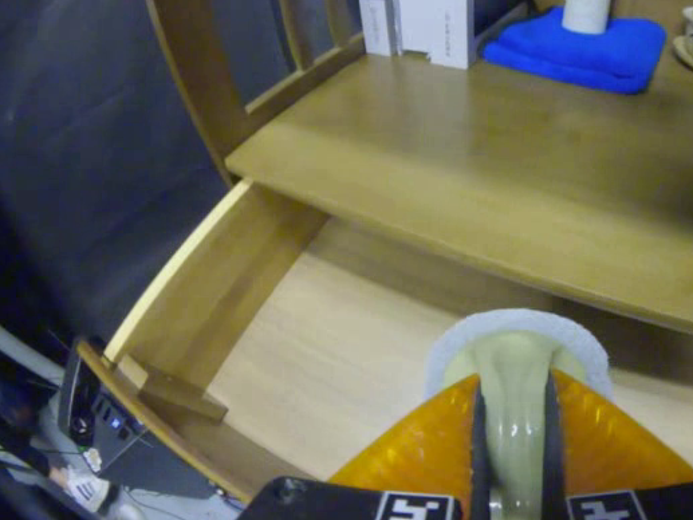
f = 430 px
Q1. Find the depth of the blue cloth near <577, 54>. Round it.
A1. approx. 26cm

Q2. Tell me which of the table near <590, 174> and the open drawer near <322, 349> is more distant from the lens.
A2. the open drawer

Q3. How far does the spot at <414, 501> lie from the point of view of this shot? Round it.
A3. approx. 7cm

Q4. Find the depth of the spot at <287, 378>. Round it.
A4. approx. 32cm

